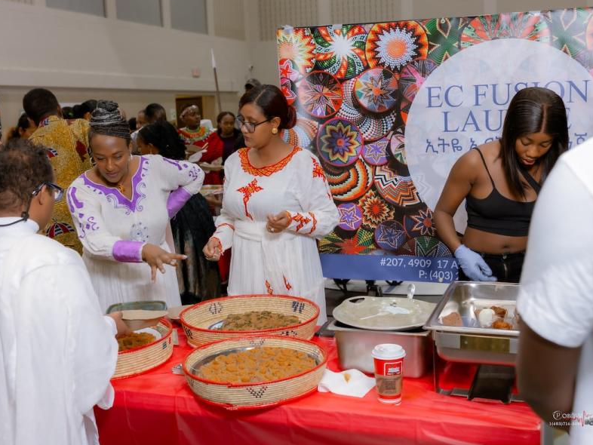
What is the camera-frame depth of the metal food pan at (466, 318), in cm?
144.6
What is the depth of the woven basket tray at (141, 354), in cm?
170.0
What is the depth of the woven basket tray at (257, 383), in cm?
146.8
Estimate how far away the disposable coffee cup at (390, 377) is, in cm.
145.8
